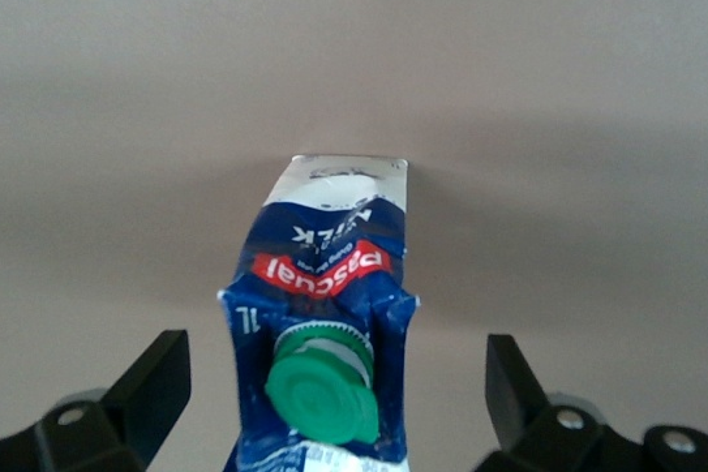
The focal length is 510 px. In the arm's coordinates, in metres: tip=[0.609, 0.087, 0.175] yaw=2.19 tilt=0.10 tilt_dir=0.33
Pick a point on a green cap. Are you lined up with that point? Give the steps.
Green cap: at (318, 387)
Going straight down, the gripper lands at: (343, 346)
Offset right in the picture: about -0.005 m
Offset up in the picture: about 0.001 m
Picture right, in the arm's axes = (cos(yaw), sin(yaw)) = (cos(2.19), sin(2.19)) = (-0.580, 0.814)
Picture up, in the arm's axes = (-sin(yaw), cos(yaw)) = (-0.814, -0.580)
Move = offset right * picture right + offset up * picture up = -0.005 * (-0.580, 0.814) + 0.001 * (-0.814, -0.580) = (0.002, -0.005) m
Goal = tip + move = (0.609, 0.087) + (0.002, -0.005) = (0.611, 0.082) m
Length of the move = sqrt(0.002^2 + (-0.005)^2) = 0.005 m
Lined up (within 0.02 m)? 0.005 < 0.02, so yes
